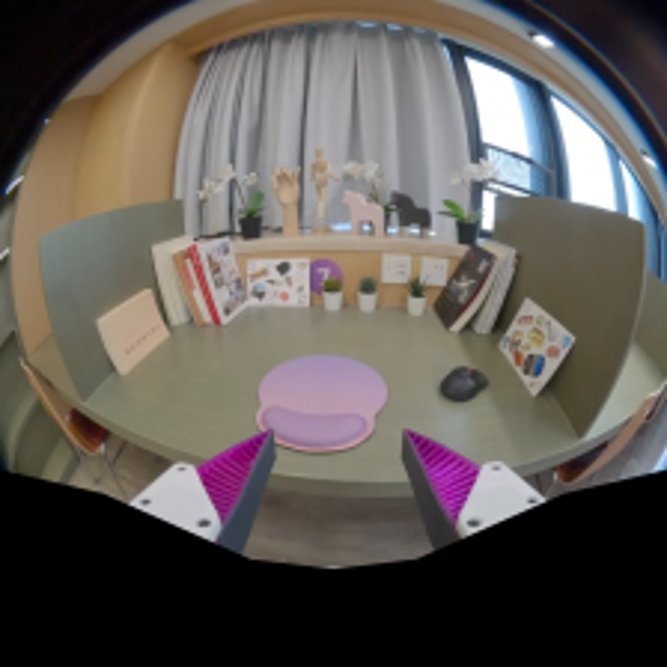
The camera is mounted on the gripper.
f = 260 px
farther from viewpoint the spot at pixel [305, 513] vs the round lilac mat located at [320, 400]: spot at pixel [305, 513]
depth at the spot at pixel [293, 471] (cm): 30.9
